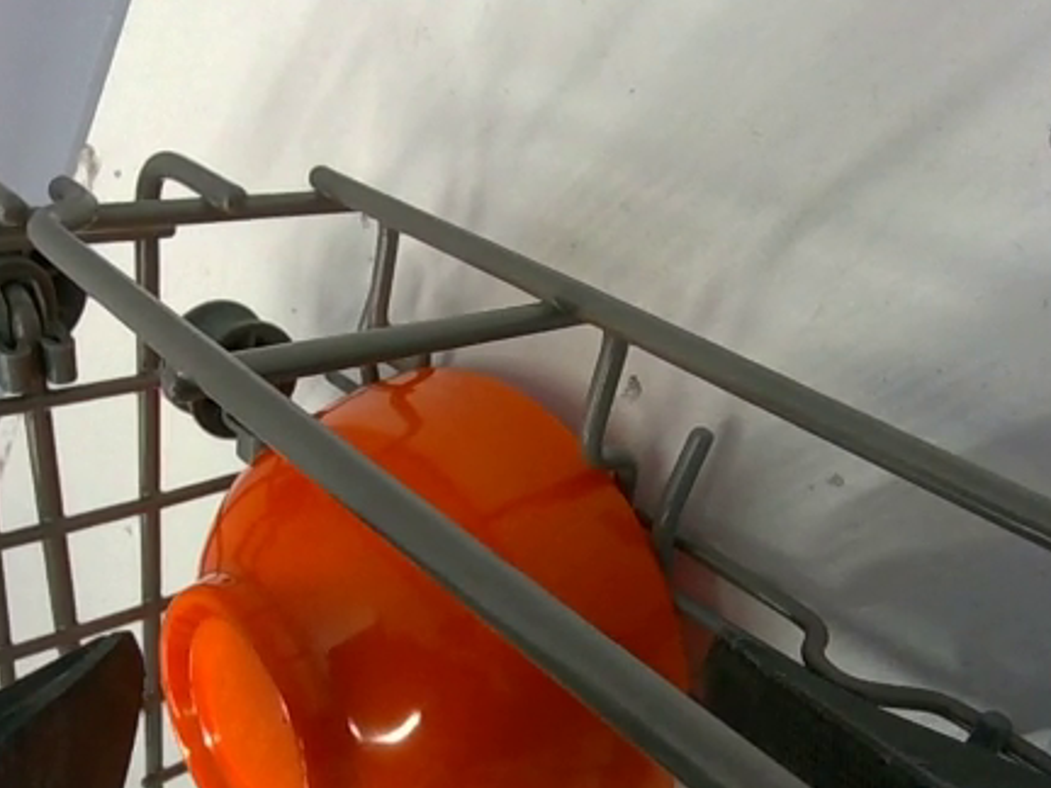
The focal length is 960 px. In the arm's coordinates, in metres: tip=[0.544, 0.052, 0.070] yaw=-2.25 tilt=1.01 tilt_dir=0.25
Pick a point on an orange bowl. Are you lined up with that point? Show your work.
Orange bowl: pixel (371, 738)
Spot straight below the gripper: (417, 624)
Gap right in the image ~ 0.002 m
Gap up in the image ~ -0.015 m
Image right, in the arm's axes = (cos(yaw), sin(yaw)) = (cos(-2.25), sin(-2.25)) = (-0.628, -0.778)
Image up, in the arm's axes = (-sin(yaw), cos(yaw)) = (0.778, -0.628)
Move = gap right * image right + gap up * image up = 0.002 * (-0.628, -0.778) + (-0.015) * (0.778, -0.628) = (-0.013, 0.008) m
New position = tip + move = (0.544, 0.052) + (-0.013, 0.008) = (0.531, 0.060) m
Length of the move = sqrt((-0.013)**2 + 0.008**2) = 0.015 m
Lined up (within 0.02 m)? 0.015 < 0.02, so yes
